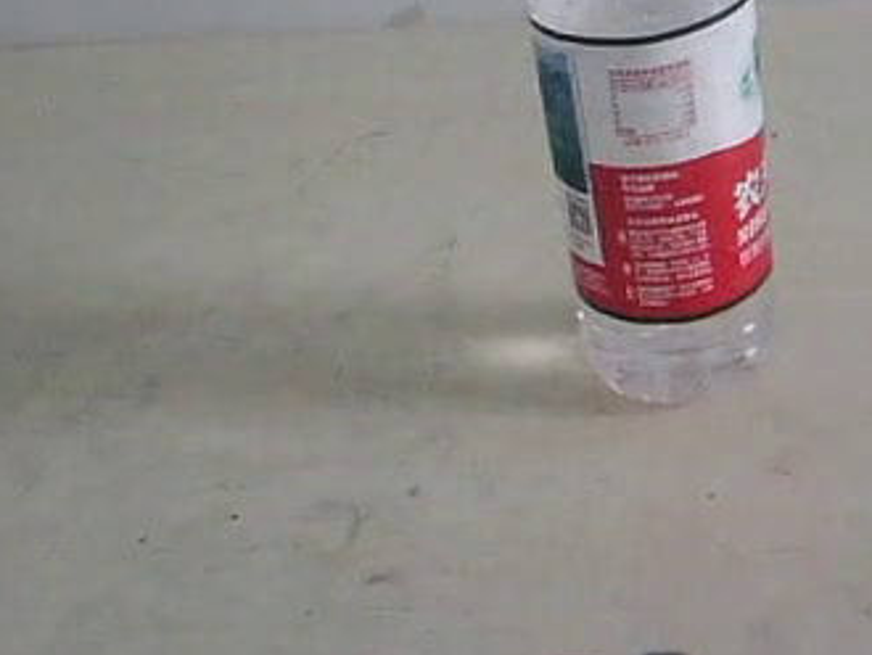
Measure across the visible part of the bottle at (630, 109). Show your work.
Actual size ≈ 6.2 cm
Opposite edges: (546, 115), (762, 100)
Apparent size = √((762 − 546)² + (115 − 100)²) = 217 px
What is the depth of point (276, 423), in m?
0.429
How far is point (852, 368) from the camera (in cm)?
41.8
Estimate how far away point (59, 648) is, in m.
0.361
